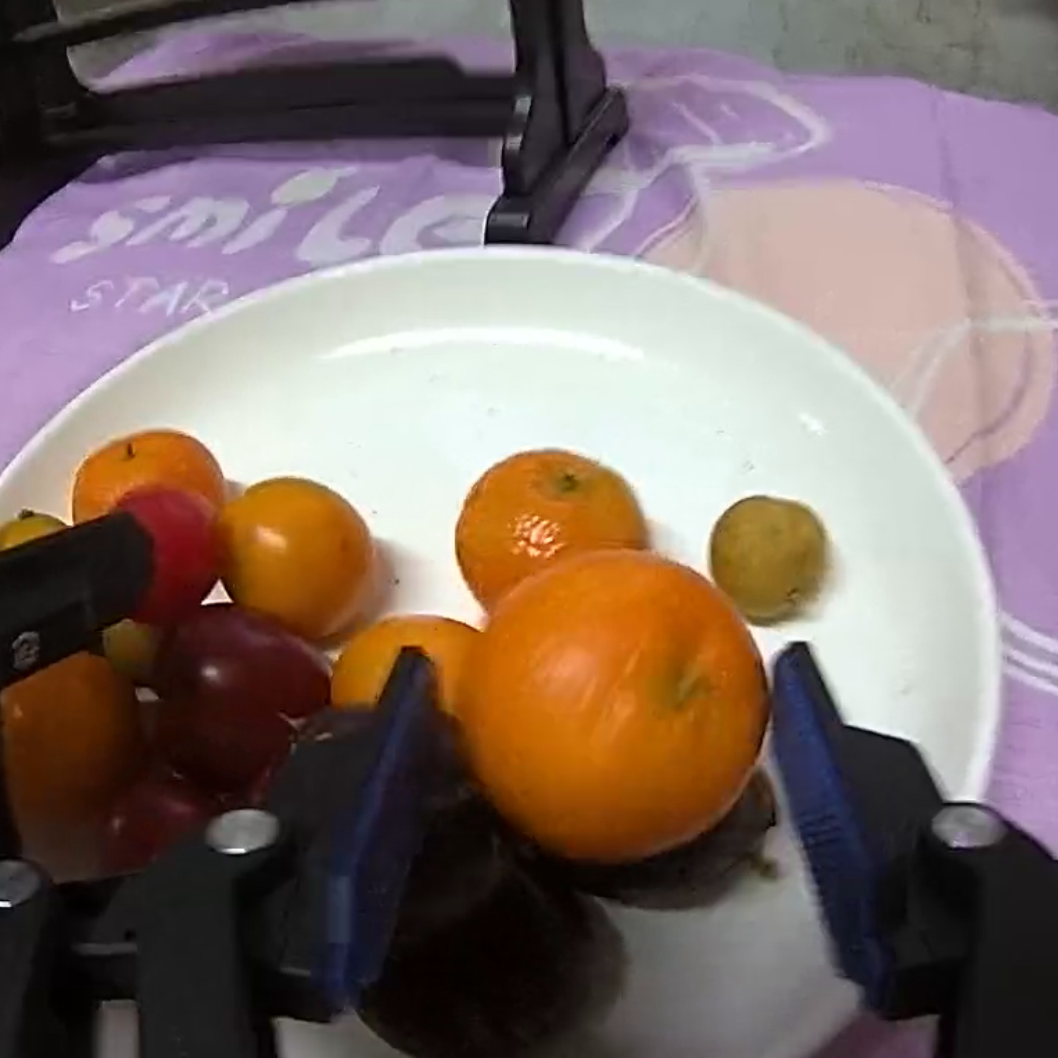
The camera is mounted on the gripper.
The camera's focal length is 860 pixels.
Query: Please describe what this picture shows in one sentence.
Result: A black gripper with blue inner pads is positioned around a large orange among assorted fruits on a white plate, which rests on a purple printed cloth, while a second dark gripper arm with a red tip reaches in from the left.
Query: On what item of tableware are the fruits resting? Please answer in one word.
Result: Plate
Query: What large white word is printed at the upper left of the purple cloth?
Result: The large white lettering reads "SMILE".
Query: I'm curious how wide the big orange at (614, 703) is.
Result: 1.5 inches.
